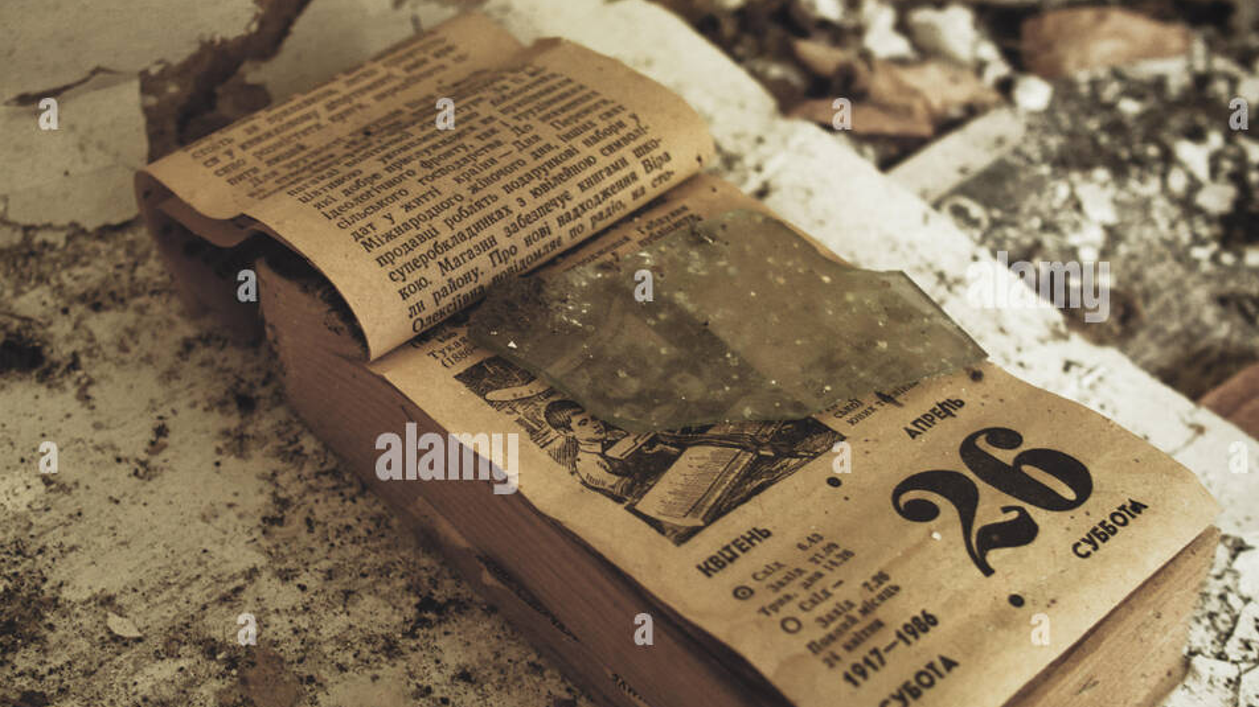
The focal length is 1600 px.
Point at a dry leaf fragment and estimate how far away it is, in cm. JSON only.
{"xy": [1095, 40], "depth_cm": 32.4}
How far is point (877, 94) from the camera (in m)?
0.31
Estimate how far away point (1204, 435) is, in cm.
25.1
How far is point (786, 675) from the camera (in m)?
0.18
